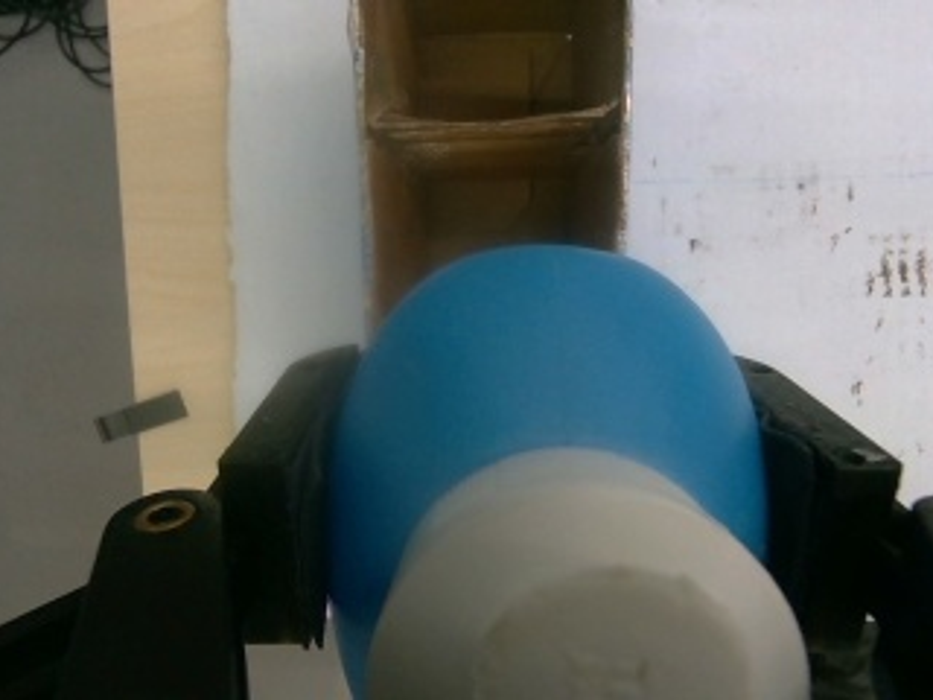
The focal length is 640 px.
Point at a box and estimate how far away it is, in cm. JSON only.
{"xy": [494, 77], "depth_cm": 39.6}
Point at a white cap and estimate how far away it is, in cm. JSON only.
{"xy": [578, 590], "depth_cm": 5.2}
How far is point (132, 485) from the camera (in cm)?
115.5
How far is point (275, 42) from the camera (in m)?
0.411
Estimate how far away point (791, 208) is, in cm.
40.4
